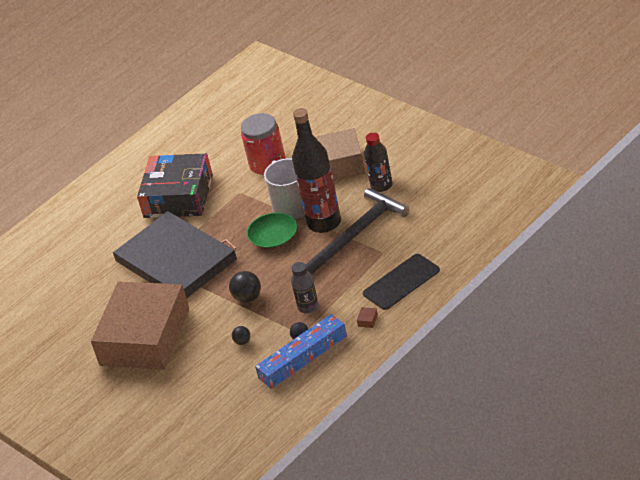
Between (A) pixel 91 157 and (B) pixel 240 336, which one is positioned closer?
(B) pixel 240 336

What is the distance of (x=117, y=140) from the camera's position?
18.962 ft

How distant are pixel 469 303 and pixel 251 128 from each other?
2.835 feet

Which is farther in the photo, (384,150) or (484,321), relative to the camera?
(384,150)

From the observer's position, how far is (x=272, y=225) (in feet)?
12.963

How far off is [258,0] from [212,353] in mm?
2750

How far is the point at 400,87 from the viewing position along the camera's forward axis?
5.737m

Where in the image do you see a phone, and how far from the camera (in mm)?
(401, 281), 3747 mm

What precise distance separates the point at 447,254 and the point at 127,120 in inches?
89.54

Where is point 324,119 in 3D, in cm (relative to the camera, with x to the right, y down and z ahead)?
(1.0, -27.9, 420.8)

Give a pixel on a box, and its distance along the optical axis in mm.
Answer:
(175, 254), 3899 mm

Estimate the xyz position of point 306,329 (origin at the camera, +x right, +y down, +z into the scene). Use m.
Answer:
(-0.027, 0.180, 3.658)

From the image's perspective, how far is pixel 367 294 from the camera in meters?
3.736

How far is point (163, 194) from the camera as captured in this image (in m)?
3.999

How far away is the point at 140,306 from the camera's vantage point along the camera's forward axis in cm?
372.8

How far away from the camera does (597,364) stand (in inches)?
151.86

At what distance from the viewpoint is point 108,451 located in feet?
11.618

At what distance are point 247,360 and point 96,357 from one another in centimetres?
31.3

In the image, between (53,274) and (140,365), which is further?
(53,274)
